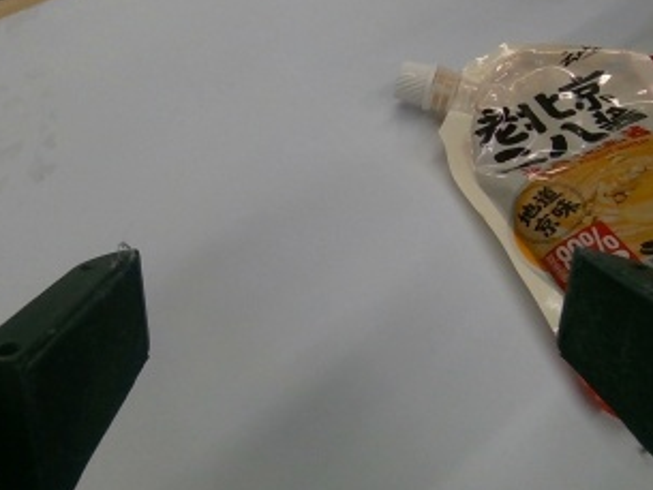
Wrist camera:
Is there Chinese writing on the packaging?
Yes, there is.
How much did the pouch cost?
Can't tell from the photo.
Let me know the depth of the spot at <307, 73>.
24.8 cm
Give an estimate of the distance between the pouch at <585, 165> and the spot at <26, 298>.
22.0 cm
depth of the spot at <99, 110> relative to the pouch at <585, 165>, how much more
7.3 cm
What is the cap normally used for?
It closes the spout so the contents don't leak out.
